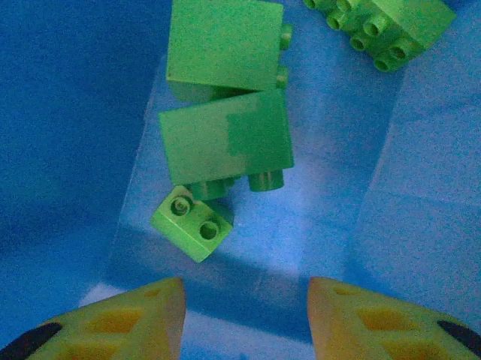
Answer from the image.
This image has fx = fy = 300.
Query: Exercise: find the lateral displacement from the fingertips to the green curved brick at (194, 225).
A) right 0.9 inches
B) left 0.9 inches
Result: B) left 0.9 inches
Query: How far away along the pointing direction is the green curved brick at (194, 225) from the gripper fingertips?
A) 1.0 inches
B) 1.6 inches
C) 2.7 inches
D) 0.6 inches
Result: B) 1.6 inches
